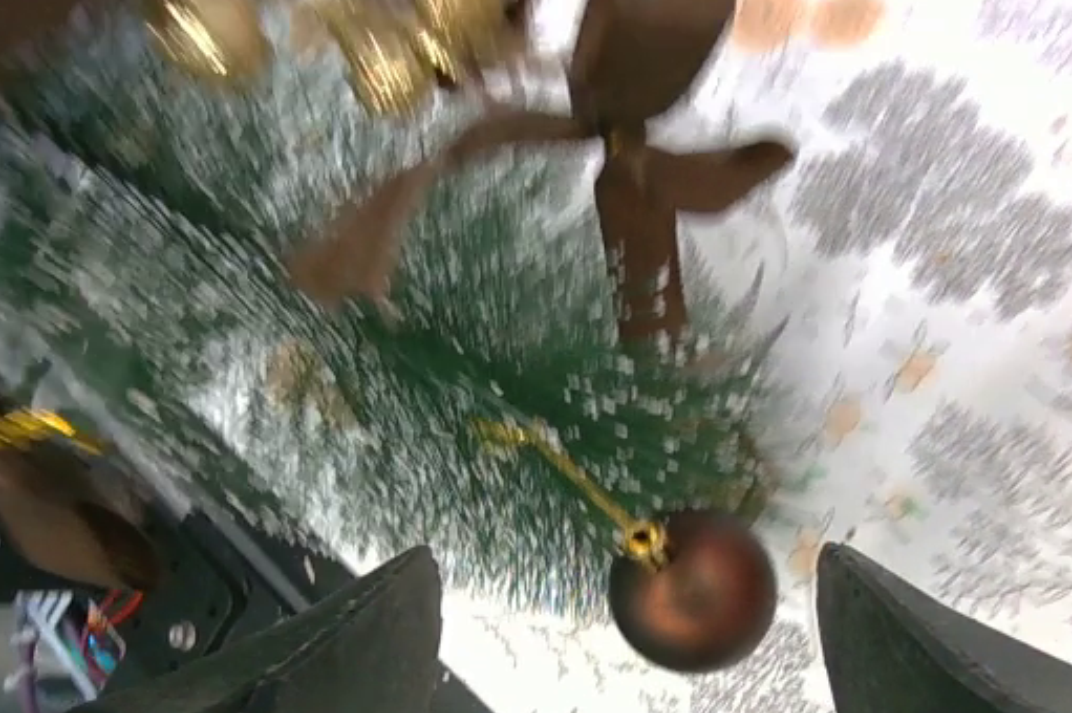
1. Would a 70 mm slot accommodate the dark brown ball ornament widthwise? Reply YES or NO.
YES
